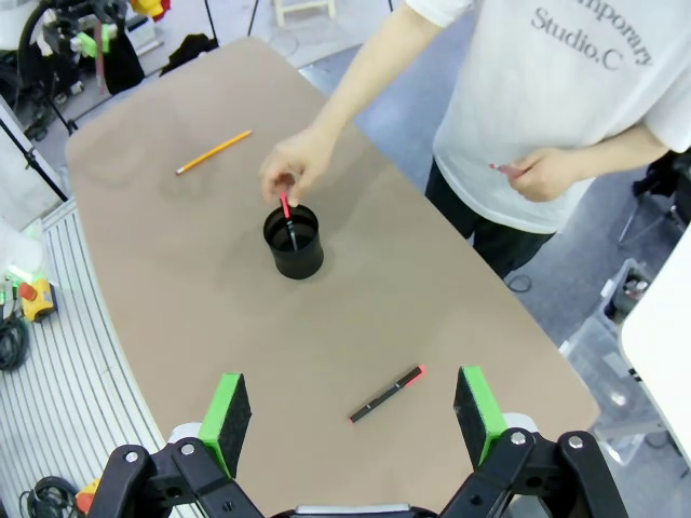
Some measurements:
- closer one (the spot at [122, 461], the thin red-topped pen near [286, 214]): The spot at [122, 461].
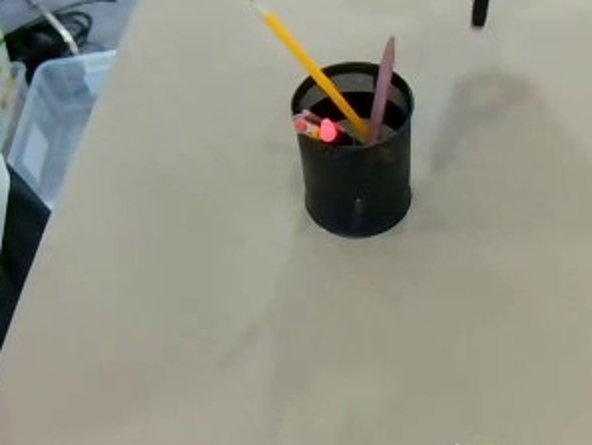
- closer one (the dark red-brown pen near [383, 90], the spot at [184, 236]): The dark red-brown pen near [383, 90].
